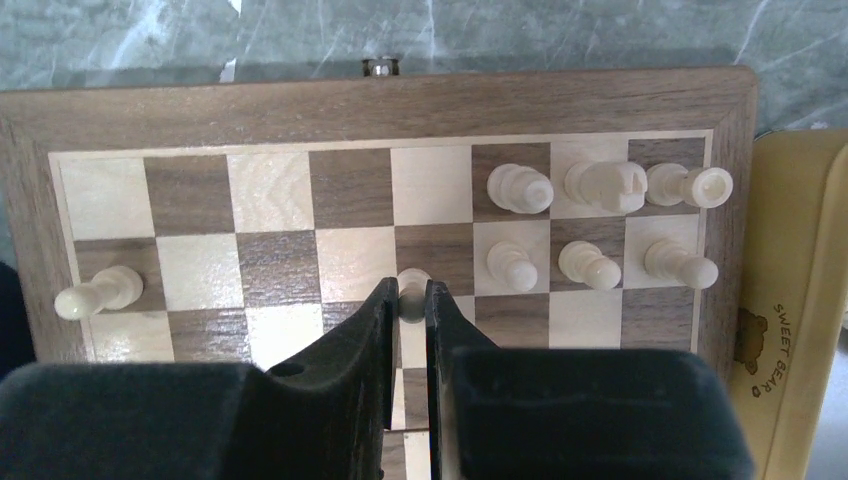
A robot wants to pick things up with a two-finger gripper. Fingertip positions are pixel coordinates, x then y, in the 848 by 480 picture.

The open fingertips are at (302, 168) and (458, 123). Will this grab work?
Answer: No

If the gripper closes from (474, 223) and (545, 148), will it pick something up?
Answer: Yes

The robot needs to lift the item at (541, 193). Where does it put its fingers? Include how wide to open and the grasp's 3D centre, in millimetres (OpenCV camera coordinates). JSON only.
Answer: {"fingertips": [[467, 190], [555, 183]], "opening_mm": 32, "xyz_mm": [29, -18, 157]}

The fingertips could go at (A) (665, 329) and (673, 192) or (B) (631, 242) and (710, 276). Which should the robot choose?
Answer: B

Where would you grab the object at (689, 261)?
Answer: [[609, 299], [730, 226]]

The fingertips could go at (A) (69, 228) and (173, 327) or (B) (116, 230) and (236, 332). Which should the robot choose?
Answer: A

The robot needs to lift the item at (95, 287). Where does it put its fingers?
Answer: [[89, 243], [140, 330]]

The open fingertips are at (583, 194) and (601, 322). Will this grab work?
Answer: No

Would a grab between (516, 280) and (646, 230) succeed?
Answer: No

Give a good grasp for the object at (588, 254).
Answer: [[542, 282], [625, 241]]

